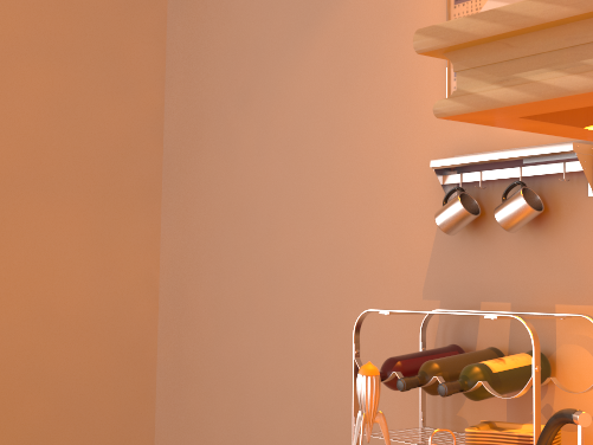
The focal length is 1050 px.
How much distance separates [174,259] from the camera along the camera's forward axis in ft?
11.3

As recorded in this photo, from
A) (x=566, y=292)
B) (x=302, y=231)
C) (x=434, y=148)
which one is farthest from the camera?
(x=302, y=231)

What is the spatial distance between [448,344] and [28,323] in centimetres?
143

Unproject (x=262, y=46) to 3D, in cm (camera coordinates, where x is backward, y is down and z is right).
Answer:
(-309, -52, -10)

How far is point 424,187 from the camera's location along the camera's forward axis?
8.22 ft

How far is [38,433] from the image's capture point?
128 inches

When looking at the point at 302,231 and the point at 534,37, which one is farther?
the point at 302,231

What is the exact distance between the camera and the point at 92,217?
338cm

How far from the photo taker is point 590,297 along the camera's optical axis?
2106 millimetres

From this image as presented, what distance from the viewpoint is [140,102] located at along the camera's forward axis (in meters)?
3.50

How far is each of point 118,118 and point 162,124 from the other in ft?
0.54

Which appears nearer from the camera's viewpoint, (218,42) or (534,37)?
(534,37)

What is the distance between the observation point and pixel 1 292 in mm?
3189

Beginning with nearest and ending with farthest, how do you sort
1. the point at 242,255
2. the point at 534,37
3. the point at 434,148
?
1. the point at 534,37
2. the point at 434,148
3. the point at 242,255

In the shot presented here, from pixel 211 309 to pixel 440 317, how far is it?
999mm

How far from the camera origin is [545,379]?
213 cm

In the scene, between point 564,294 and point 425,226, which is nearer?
point 564,294

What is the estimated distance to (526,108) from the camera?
141 centimetres

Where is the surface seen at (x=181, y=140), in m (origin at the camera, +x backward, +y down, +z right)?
(-3.44, -0.27, -0.38)

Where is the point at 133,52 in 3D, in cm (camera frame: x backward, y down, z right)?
(-348, -57, -55)

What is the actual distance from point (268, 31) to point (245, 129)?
0.30 m

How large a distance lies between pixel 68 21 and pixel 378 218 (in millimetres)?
1339

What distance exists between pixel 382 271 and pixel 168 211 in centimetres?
110
